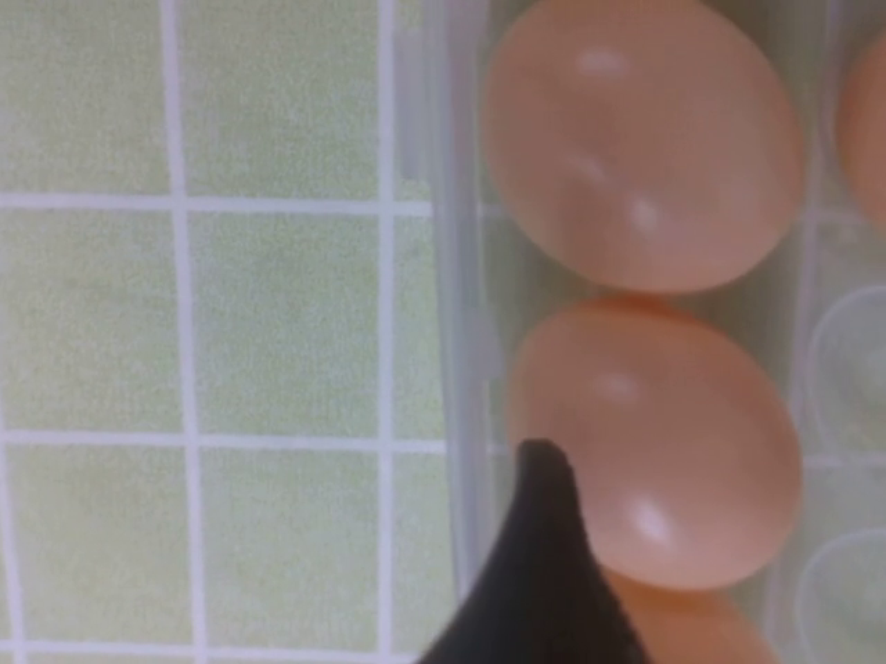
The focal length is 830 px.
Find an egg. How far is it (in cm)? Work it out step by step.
Position in the image: (641, 127)
Edge pixels: (483, 146), (802, 146)
Apparent size = 802 - 483 = 319 px
Real size ≈ 4.9 cm
Distance from the camera = focal length * real size / apparent size = 830 * 4.9 / 319 = 12.7 cm
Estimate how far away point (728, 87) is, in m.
0.125
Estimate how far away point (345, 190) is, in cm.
16.4
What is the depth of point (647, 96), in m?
0.124
